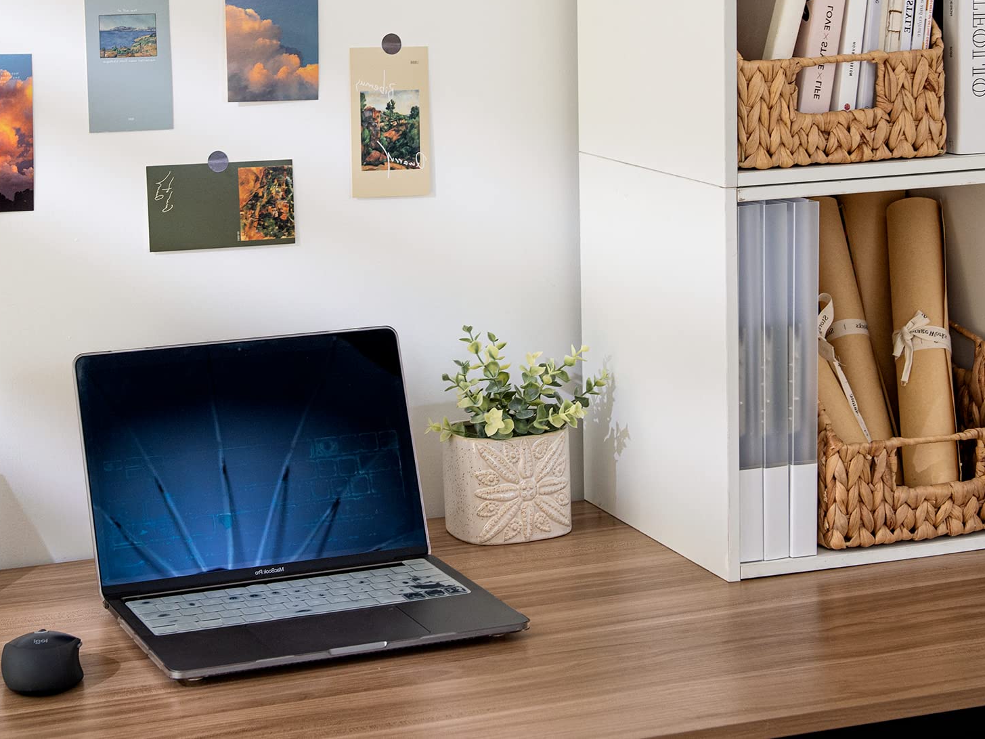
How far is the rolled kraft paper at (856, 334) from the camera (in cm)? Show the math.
Endpoints: (819, 198), (879, 440)
Real size ~ 26.9 cm
Size in pixels = sqrt((879 - 819)**2 + (440 - 198)**2) = 249 px
Focal length ~ 1370 px
Distance from the camera = focal length * real size / size in pixels = 1370 * 26.9 / 249 = 148.0 cm
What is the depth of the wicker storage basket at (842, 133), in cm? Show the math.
Endpoints: (737, 107), (944, 90)
Real size ~ 20.0 cm
Size in pixels = sqrt((944 - 737)**2 + (107 - 90)**2) = 208 px
Distance from the camera = focal length * real size / size in pixels = 1370 * 20.0 / 208 = 131.7 cm
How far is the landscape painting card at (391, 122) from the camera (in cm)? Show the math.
Endpoints: (380, 48), (383, 197)
Real size ~ 16.3 cm
Size in pixels = sqrt((383 - 380)**2 + (197 - 48)**2) = 149 px
Distance from the camera = focal length * real size / size in pixels = 1370 * 16.3 / 149 = 149.9 cm
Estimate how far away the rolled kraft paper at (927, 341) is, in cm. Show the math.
Endpoints: (911, 197), (931, 485)
Real size ~ 31.0 cm
Size in pixels = sqrt((931 - 911)**2 + (485 - 197)**2) = 289 px
Distance from the camera = focal length * real size / size in pixels = 1370 * 31.0 / 289 = 147.0 cm
